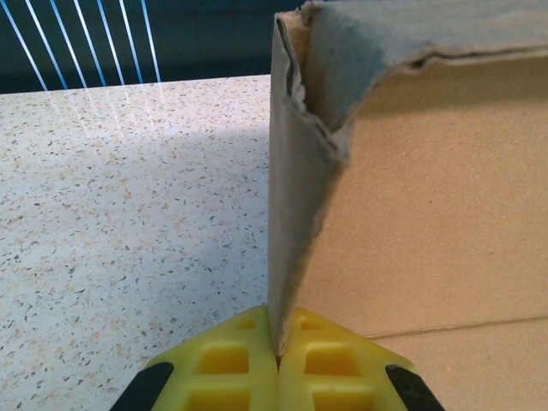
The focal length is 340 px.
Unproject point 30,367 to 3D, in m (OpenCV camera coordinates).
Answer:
(-0.124, 0.083, 0.168)

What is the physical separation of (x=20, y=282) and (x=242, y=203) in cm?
14.5

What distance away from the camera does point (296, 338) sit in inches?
2.86

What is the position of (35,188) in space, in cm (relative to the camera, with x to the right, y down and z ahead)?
(-17.4, -1.3, 24.1)

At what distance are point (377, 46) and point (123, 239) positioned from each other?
209 mm

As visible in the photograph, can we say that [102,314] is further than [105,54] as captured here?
No

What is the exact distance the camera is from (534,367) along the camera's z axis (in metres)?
0.182

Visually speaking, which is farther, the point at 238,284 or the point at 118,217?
the point at 118,217

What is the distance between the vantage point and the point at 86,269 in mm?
204

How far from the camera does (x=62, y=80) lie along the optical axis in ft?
1.082

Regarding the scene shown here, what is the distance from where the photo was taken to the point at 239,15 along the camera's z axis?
332 millimetres

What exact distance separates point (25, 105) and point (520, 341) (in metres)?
0.418

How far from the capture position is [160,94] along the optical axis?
1.068 feet

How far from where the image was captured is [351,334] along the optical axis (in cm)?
7.5

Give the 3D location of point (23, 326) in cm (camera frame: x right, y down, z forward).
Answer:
(-13.7, 6.6, 18.1)

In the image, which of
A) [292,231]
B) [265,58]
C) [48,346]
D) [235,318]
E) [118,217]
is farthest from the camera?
[265,58]

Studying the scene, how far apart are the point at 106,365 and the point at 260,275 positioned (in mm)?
96

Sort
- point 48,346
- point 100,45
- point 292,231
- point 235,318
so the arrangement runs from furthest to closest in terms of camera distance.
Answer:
point 100,45 → point 48,346 → point 235,318 → point 292,231

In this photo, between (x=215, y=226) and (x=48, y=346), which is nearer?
(x=48, y=346)

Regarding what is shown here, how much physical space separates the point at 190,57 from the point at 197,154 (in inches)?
5.43

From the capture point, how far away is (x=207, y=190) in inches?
9.94

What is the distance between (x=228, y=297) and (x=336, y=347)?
139 millimetres

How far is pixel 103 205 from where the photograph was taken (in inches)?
9.29
